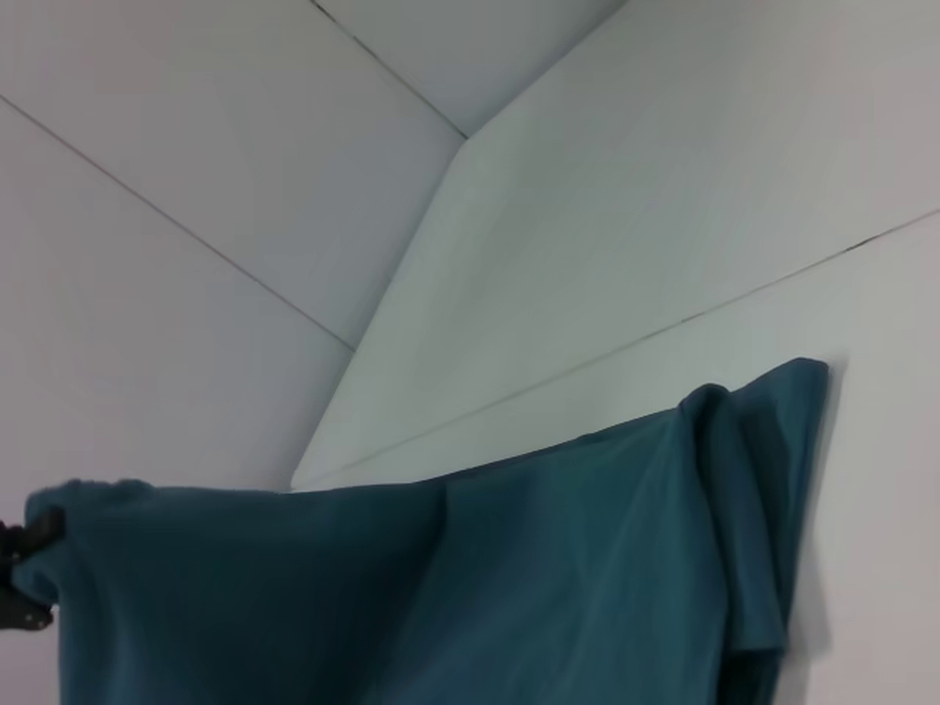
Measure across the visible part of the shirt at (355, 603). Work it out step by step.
Actual size ≈ 34.7 cm
Edge pixels: (61, 653), (801, 528)
Size in pixels = √((801 − 61)² + (653 − 528)²) = 750 px
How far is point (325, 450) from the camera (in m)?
0.96
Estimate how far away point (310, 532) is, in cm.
50.9
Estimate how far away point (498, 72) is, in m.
1.18
